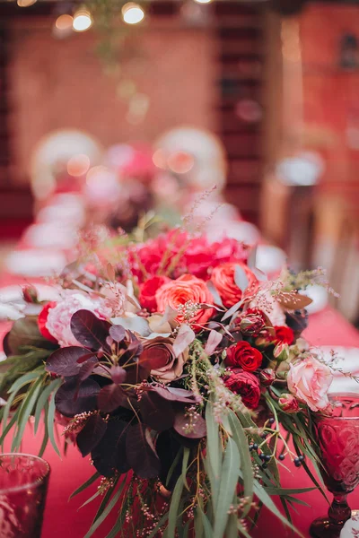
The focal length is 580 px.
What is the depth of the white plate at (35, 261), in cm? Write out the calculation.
Endpoints: (5, 263), (66, 263)
Real span ≈ 27.4 cm
Apparent span = 66 - 5 = 61 px
Depth = focal length × real span / apparent span = 580 × 27.4 / 61 = 260.5 cm
